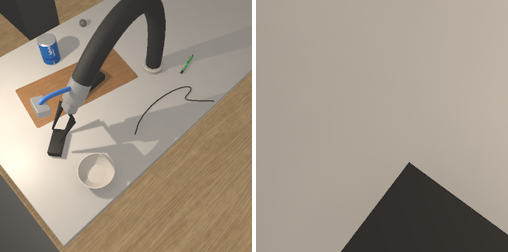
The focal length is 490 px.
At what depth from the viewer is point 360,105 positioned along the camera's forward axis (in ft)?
0.755

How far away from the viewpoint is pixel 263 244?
222mm

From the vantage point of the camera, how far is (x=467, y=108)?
8.58 inches

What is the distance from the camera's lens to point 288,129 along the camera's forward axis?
23.5 centimetres

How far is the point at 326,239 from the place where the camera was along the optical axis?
0.709ft

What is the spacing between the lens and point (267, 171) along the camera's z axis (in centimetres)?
23.1

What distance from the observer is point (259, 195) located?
22.9 cm

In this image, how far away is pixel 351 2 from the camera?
0.807ft
